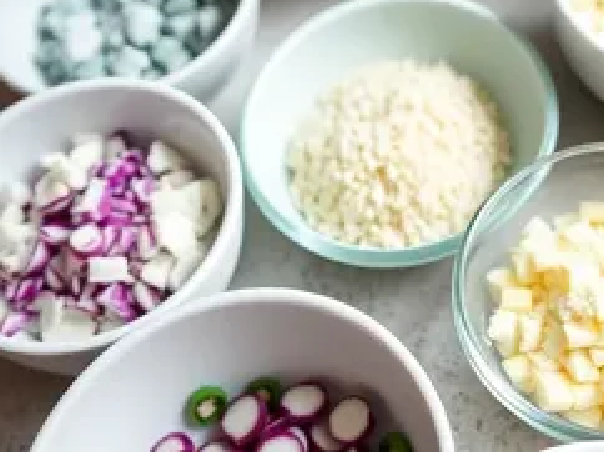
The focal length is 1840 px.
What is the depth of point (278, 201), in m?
0.785
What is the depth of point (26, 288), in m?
0.758
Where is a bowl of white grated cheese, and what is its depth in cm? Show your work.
Pixel: (393, 126)
Endpoints: (253, 193), (540, 58)
Size in the image = sqrt((540 - 253)**2 + (193 - 58)**2) = 317 px
True size ~ 13.8 cm
Distance = focal length * true size / size in the image = 1840 * 13.8 / 317 = 80.1 cm
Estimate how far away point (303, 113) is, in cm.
82.4
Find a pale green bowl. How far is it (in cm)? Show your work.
Pixel: (365, 48)
Endpoints: (240, 153), (527, 43)
Size in the image = sqrt((527 - 240)**2 + (153 - 43)**2) = 307 px
True size ~ 13.7 cm
Distance = focal length * true size / size in the image = 1840 * 13.7 / 307 = 82.1 cm
